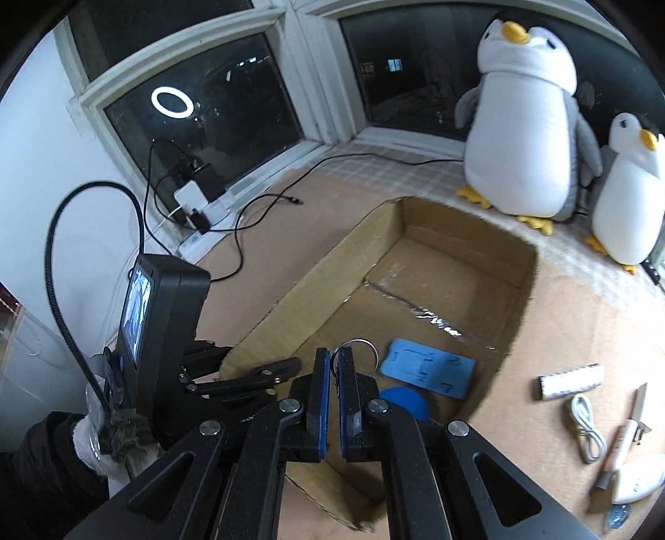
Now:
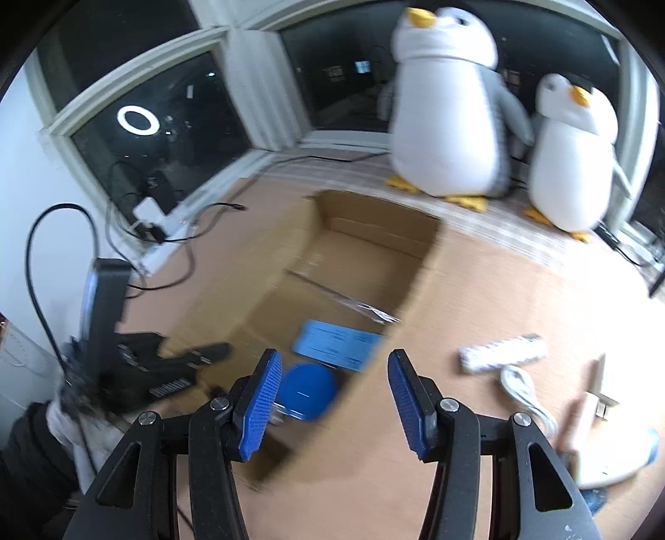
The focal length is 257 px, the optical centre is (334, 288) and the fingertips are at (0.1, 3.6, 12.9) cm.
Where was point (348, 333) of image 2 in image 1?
[438, 355]
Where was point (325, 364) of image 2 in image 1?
[417, 389]
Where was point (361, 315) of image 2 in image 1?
[448, 335]
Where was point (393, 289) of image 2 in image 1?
[479, 310]
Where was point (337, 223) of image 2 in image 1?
[414, 231]
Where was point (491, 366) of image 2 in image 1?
[562, 393]
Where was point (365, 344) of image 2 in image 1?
[457, 368]
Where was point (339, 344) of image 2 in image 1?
[429, 366]
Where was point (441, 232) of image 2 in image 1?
[538, 261]
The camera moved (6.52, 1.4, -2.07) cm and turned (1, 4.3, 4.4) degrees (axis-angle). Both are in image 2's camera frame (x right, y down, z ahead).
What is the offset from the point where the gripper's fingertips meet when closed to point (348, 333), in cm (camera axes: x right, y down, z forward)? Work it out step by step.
Same point in image 1: (438, 355)
Lens distortion: too large to triangulate
Depth by eye ≈ 22.8 cm
Right of the camera = (x − centre x) × depth / focal length = (348 − 334) × 22.8 / 257 = 1.2 cm
Down from the camera = (y − centre y) × depth / focal length = (333 − 288) × 22.8 / 257 = 4.0 cm
From the fingertips = (right, down, depth) − fingertips = (1.2, 4.0, 22.8) − (0.1, 3.6, 12.9) = (1.1, 0.4, 9.9) cm
Would closing now pinch that exact spot? no
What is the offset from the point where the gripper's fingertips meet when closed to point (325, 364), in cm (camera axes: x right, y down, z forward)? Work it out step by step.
Same point in image 1: (417, 389)
Lens distortion: too large to triangulate
Depth by eye ≈ 22.0 cm
Right of the camera ≈ -0.8 cm
Down from the camera ≈ 6.7 cm
From the fingertips = (right, down, depth) − fingertips = (-0.8, 6.7, 22.0) − (0.1, 3.6, 12.9) = (-0.9, 3.1, 9.1) cm
Would closing now pinch that exact spot? no
